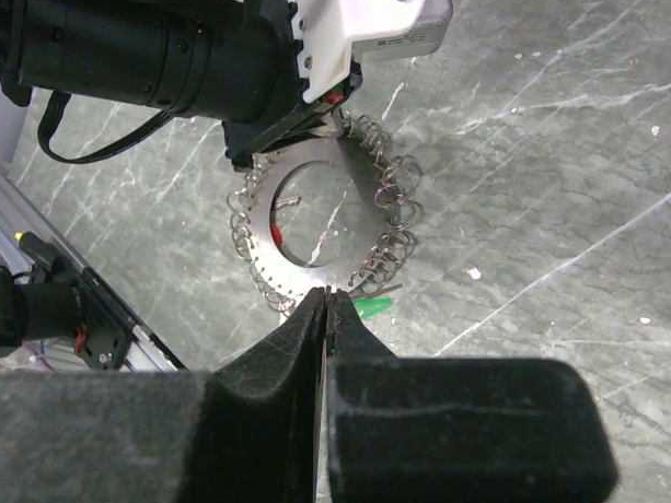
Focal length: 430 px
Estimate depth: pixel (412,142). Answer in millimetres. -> 311 millimetres or so.
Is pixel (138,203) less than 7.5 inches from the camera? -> no
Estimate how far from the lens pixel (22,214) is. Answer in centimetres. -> 58.7 centimetres from the camera.
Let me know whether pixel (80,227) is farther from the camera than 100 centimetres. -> no
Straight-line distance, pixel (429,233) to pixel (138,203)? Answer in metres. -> Somewhere around 0.325 metres.
